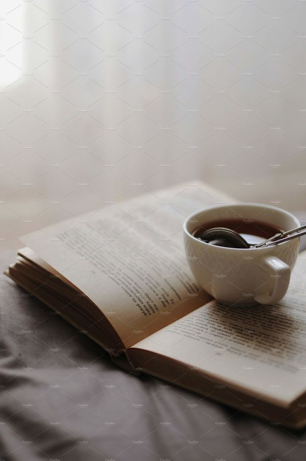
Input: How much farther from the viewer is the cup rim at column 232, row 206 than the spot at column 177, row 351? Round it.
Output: about 10 cm
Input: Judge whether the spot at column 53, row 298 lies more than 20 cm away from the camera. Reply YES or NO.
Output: YES
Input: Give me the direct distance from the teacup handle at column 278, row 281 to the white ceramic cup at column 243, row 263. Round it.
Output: about 3 cm
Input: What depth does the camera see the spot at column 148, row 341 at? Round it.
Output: about 50 cm
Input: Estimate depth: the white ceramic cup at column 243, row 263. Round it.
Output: about 51 cm
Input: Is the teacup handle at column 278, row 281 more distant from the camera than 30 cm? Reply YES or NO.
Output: YES
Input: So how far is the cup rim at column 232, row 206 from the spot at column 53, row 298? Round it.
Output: about 17 cm
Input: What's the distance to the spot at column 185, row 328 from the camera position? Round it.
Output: about 51 cm
